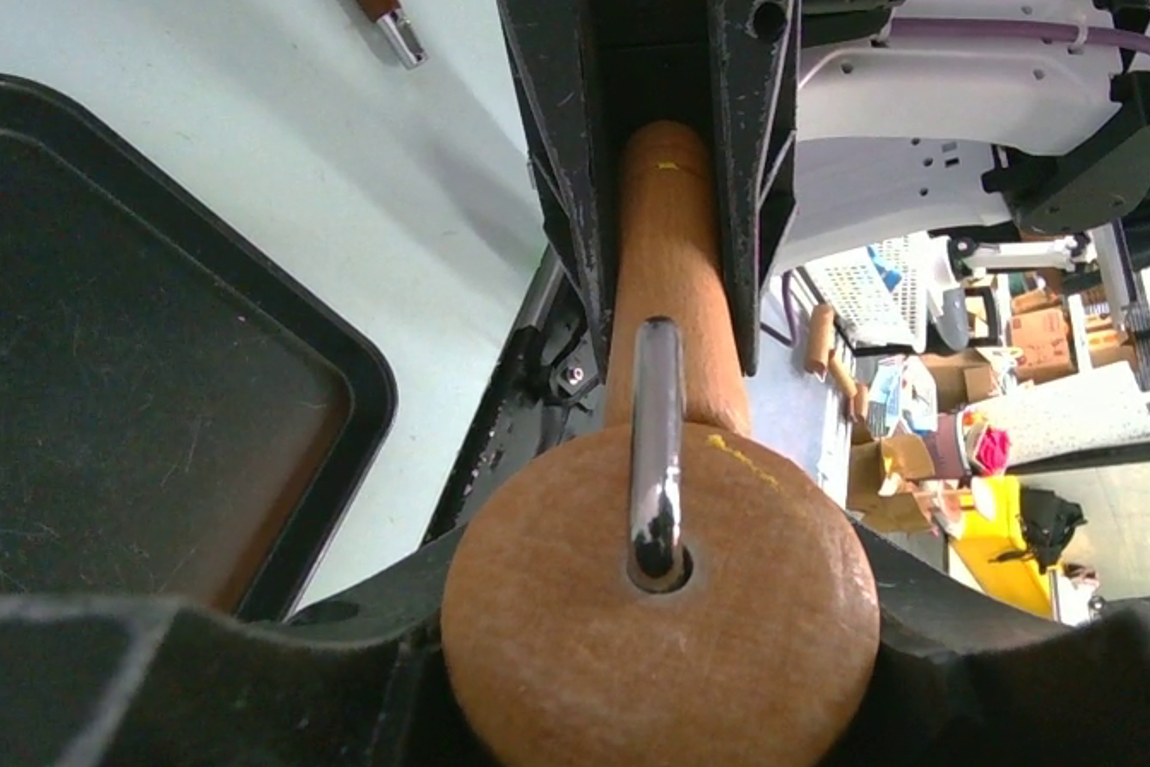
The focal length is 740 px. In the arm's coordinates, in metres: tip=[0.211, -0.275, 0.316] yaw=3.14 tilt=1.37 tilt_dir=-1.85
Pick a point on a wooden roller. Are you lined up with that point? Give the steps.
Wooden roller: pixel (693, 685)
Spot straight below the gripper: (100, 561)
Gap right in the picture: about -0.056 m, ignoring height (the point only appears right of the landing spot because of the viewpoint)
Gap up in the picture: about -0.038 m
Picture right, in the arm's axes = (cos(yaw), sin(yaw)) = (cos(3.14), sin(3.14)) = (-1.000, 0.002)
Picture up, in the arm's axes = (-sin(yaw), cos(yaw)) = (-0.002, -1.000)
Move = gap right * picture right + gap up * picture up = -0.056 * (-1.000, 0.002) + (-0.038) * (-0.002, -1.000) = (0.056, 0.038) m
Goal = tip + move = (0.211, -0.275) + (0.056, 0.038) = (0.267, -0.237) m
Distance to move = sqrt(0.056^2 + 0.038^2) = 0.068 m
Lined up (within 0.02 m)? 0.068 >= 0.02, so no
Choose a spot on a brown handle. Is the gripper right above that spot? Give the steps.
Brown handle: pixel (668, 286)
Spot straight below the gripper: (100, 561)
Gap right in the picture: about -0.006 m, ignoring height (the point only appears right of the landing spot because of the viewpoint)
Gap up in the picture: about 0.036 m
Picture right, in the arm's axes = (cos(yaw), sin(yaw)) = (cos(3.14), sin(3.14)) = (-1.000, 0.002)
Picture up, in the arm's axes = (-sin(yaw), cos(yaw)) = (-0.002, -1.000)
Move = gap right * picture right + gap up * picture up = -0.006 * (-1.000, 0.002) + 0.036 * (-0.002, -1.000) = (0.006, -0.036) m
Goal = tip + move = (0.211, -0.275) + (0.006, -0.036) = (0.217, -0.311) m
Distance to move = sqrt(0.006^2 + (-0.036)^2) = 0.036 m
Lined up (within 0.02 m)? 0.036 >= 0.02, so no
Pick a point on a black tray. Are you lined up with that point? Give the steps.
Black tray: pixel (170, 403)
Spot straight below the gripper: (100, 561)
Gap right in the picture: about 0.012 m
Gap up in the picture: about 0.077 m
Picture right, in the arm's axes = (cos(yaw), sin(yaw)) = (cos(3.14), sin(3.14)) = (-1.000, 0.002)
Picture up, in the arm's axes = (-sin(yaw), cos(yaw)) = (-0.002, -1.000)
Move = gap right * picture right + gap up * picture up = 0.012 * (-1.000, 0.002) + 0.077 * (-0.002, -1.000) = (-0.012, -0.077) m
Goal = tip + move = (0.211, -0.275) + (-0.012, -0.077) = (0.199, -0.352) m
Distance to move = sqrt((-0.012)^2 + (-0.077)^2) = 0.078 m
Lined up (within 0.02 m)? 0.078 >= 0.02, so no
